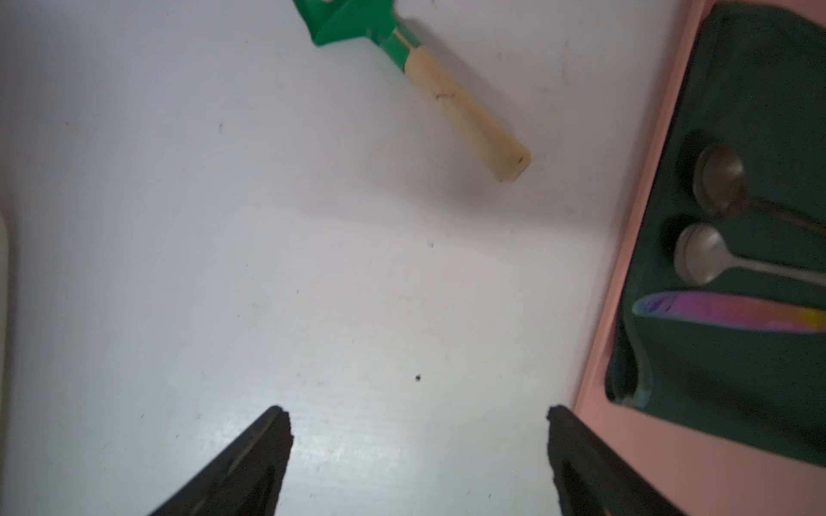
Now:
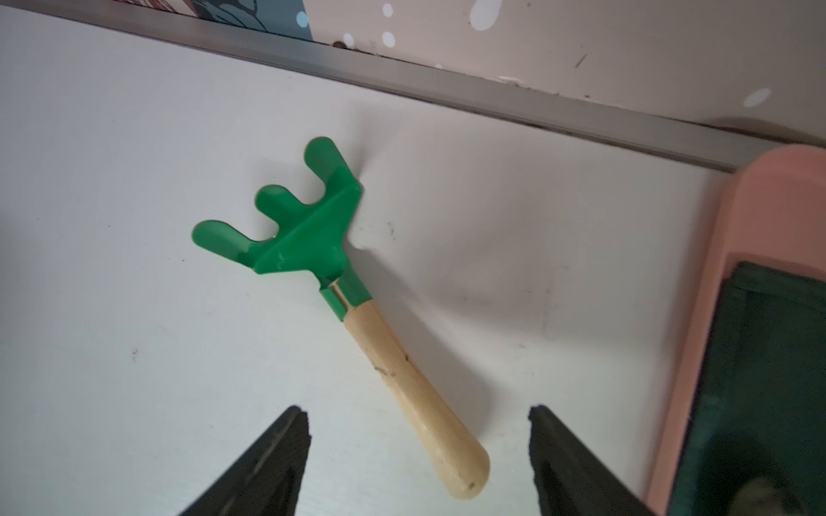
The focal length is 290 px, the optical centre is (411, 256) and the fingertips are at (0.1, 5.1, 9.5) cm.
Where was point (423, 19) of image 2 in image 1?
out of view
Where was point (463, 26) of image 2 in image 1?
out of view
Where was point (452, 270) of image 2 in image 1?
[486, 32]
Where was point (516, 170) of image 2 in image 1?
out of view
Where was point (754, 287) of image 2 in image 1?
[728, 12]
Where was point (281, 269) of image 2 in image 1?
[346, 31]
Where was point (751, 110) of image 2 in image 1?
out of view
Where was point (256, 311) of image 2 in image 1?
[325, 81]
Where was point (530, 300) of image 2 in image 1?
[551, 52]
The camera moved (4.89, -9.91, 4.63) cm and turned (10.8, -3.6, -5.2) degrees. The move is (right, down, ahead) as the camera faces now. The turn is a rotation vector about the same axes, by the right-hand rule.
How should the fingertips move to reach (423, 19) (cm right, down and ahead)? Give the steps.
In image 1: out of view, so can't triangulate
Depth ≈ 17.5 cm
Right of the camera ≈ 0.7 cm
Down from the camera ≈ -13.3 cm
Offset = (right, down, depth) - fingertips = (0.7, -13.3, 17.5) - (0.1, 5.1, 9.5) = (0.6, -18.4, 8.0) cm
Between the fingers? no
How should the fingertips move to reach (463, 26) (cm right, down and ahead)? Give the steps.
In image 1: out of view, so can't triangulate
Depth ≈ 17.4 cm
Right of the camera ≈ 3.1 cm
Down from the camera ≈ -12.9 cm
Offset = (right, down, depth) - fingertips = (3.1, -12.9, 17.4) - (0.1, 5.1, 9.5) = (3.0, -18.0, 7.9) cm
Between the fingers? no
